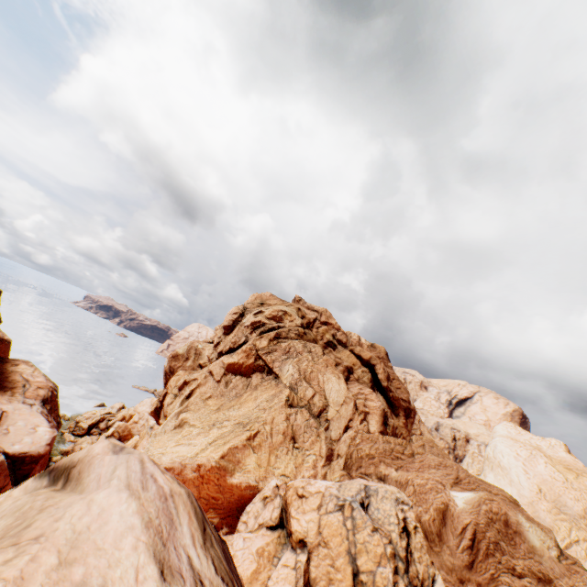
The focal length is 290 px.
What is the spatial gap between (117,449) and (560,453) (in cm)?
4409

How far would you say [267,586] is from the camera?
18391mm

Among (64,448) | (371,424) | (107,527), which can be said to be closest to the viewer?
(107,527)

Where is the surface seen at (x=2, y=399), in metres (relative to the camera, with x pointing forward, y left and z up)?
(30.47, 30.23, -11.00)

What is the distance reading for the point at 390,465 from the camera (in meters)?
26.6

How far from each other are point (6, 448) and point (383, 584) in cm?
3341

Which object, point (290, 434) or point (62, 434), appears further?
point (62, 434)

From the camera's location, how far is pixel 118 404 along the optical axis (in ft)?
216

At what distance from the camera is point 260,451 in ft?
89.9

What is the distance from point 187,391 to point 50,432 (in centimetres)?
1421

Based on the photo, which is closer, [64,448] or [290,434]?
[290,434]

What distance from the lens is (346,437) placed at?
3206cm

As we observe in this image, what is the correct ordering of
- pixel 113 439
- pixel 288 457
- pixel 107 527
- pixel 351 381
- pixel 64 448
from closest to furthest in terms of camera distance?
pixel 107 527 < pixel 113 439 < pixel 288 457 < pixel 351 381 < pixel 64 448

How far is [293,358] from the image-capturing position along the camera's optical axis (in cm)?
3531

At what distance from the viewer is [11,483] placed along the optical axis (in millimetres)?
25500

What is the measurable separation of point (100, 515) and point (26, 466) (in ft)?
129

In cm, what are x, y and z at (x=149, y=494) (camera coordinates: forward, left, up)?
(184, 90, -127)

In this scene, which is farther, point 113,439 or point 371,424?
point 371,424

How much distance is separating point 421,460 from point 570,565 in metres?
10.3

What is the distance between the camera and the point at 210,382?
110 ft

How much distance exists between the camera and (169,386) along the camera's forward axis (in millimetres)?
37688

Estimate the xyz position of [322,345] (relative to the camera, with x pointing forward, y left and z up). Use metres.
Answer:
(41.47, -4.08, -7.32)

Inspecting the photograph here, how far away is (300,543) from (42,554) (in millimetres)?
24657
